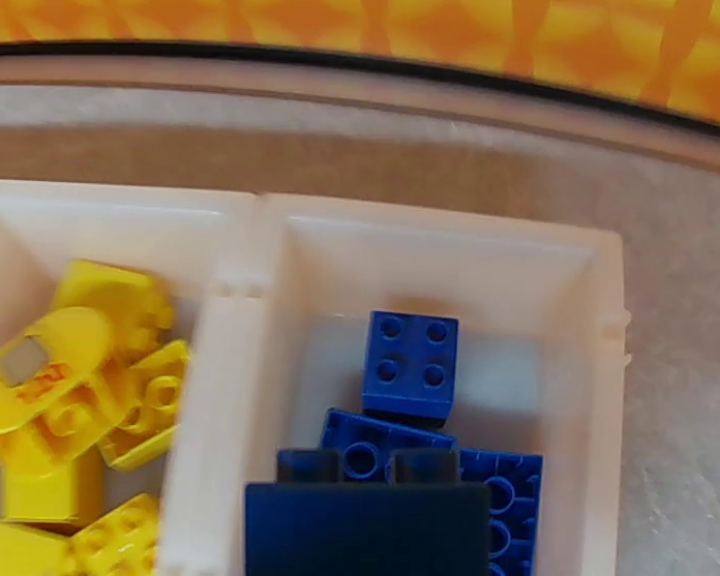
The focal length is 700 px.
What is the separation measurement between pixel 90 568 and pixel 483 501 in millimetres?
184

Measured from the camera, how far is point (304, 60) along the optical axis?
1.212 feet

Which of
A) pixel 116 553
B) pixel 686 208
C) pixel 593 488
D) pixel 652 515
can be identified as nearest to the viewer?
pixel 593 488

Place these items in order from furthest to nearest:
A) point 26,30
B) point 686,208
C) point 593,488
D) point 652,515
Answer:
point 26,30 → point 686,208 → point 652,515 → point 593,488

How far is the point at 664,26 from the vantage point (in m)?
0.294

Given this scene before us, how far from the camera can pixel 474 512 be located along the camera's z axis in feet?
0.275

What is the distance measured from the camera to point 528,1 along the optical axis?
0.306 m

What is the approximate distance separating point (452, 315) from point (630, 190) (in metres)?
0.120

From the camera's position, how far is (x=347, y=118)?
1.104 ft

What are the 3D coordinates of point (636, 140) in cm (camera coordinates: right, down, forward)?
(14.5, -7.8, 33.9)

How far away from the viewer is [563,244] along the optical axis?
217 mm

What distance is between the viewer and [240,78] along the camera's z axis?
37.0 cm

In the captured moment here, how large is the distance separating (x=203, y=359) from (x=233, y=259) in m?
0.034

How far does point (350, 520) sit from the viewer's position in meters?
0.084

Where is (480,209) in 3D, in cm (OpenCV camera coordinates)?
(5.5, -3.5, 31.3)

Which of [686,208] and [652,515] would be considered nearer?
[652,515]

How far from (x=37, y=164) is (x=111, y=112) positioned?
0.160 feet

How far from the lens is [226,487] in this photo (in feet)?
0.620

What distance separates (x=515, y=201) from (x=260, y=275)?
0.146 metres

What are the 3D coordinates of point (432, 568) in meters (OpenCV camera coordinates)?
(0.009, 0.035, 0.082)

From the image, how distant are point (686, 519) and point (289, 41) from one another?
30.9cm

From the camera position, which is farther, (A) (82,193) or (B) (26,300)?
(B) (26,300)
